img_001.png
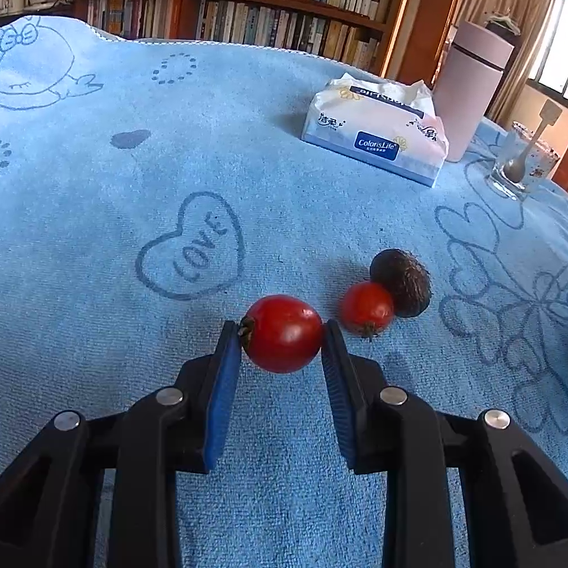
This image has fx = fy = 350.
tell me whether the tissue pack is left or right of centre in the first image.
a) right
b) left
a
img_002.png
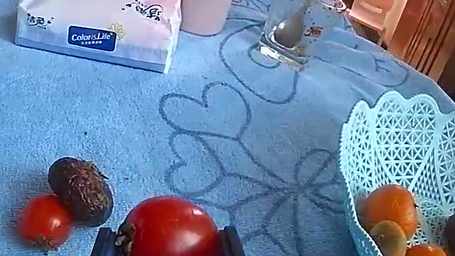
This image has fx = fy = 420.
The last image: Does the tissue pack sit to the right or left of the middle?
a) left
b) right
a
